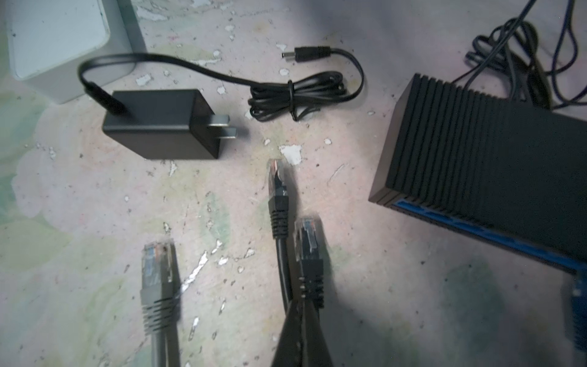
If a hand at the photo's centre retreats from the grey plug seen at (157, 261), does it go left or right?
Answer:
right
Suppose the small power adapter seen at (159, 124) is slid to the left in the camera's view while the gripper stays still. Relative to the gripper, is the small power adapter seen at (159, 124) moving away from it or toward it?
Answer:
away from it
